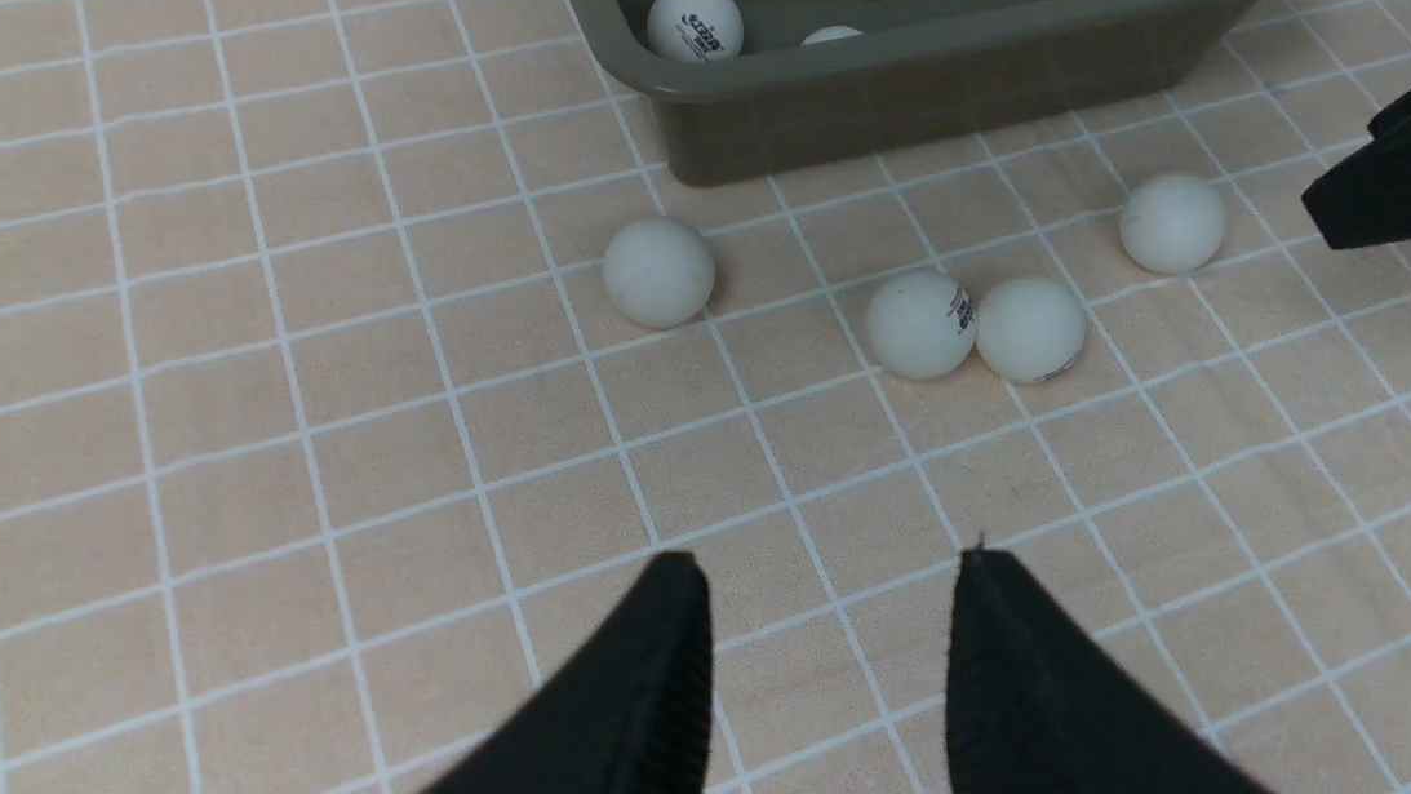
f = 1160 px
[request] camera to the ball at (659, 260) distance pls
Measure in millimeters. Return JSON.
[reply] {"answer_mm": 403}
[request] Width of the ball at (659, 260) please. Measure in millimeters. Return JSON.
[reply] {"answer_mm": 39}
